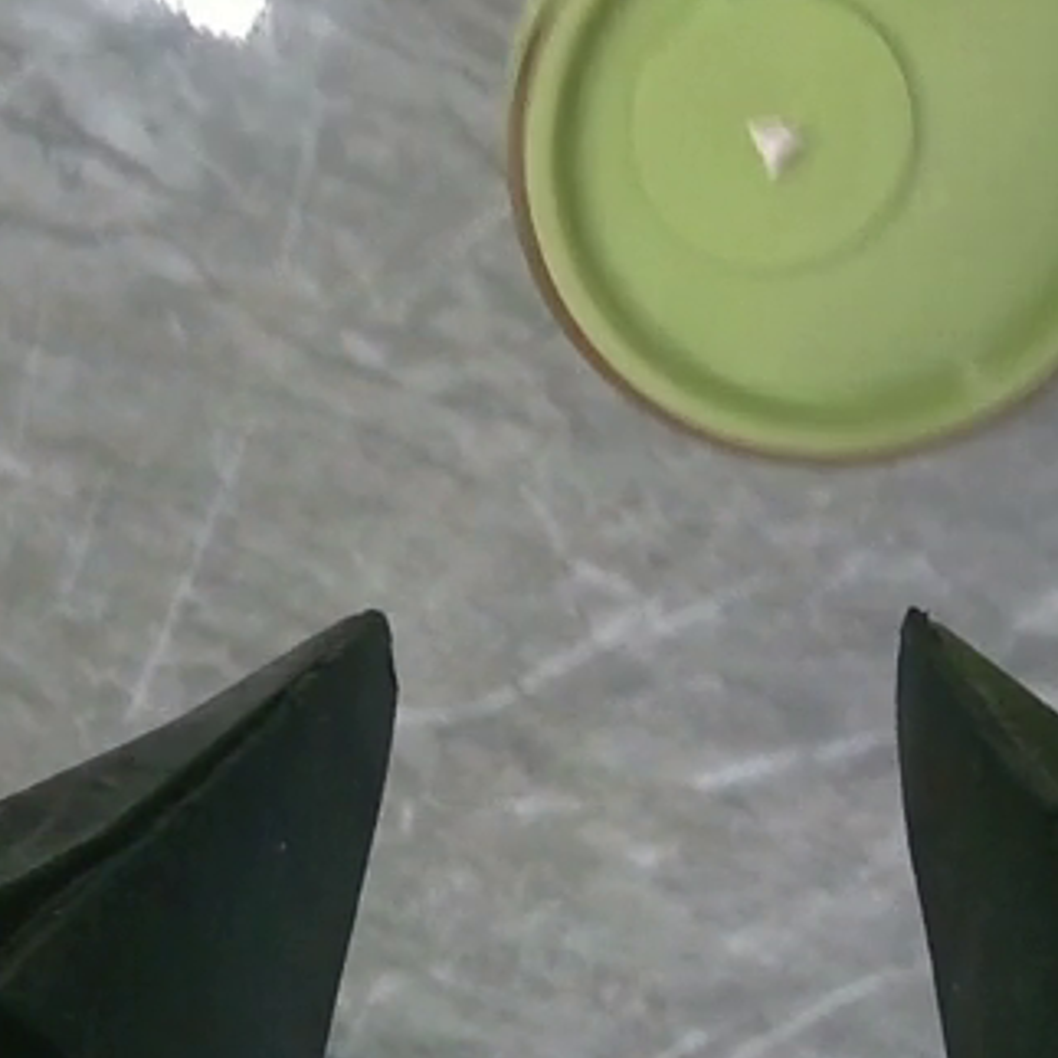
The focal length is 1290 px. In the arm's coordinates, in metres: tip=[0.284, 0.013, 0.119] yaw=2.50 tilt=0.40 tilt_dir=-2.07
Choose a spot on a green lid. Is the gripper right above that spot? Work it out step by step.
Green lid: at (843, 76)
Going straight down, the gripper lands at: (690, 341)
Gap right in the picture ≈ 0.025 m
Gap up in the picture ≈ 0.048 m
Picture right, in the arm's axes = (cos(yaw), sin(yaw)) = (cos(2.50), sin(2.50)) = (-0.801, 0.598)
Picture up, in the arm's axes = (-sin(yaw), cos(yaw)) = (-0.598, -0.801)
Move = gap right × picture right + gap up × picture up = 0.025 × (-0.801, 0.598) + 0.048 × (-0.598, -0.801) = (-0.049, -0.023) m
Goal = tip + move = (0.284, 0.013) + (-0.049, -0.023) = (0.235, -0.010) m
Distance to move = √((-0.049)² + (-0.023)²) = 0.054 m
Lined up (within 0.02 m)? 0.054 ≥ 0.02, so no
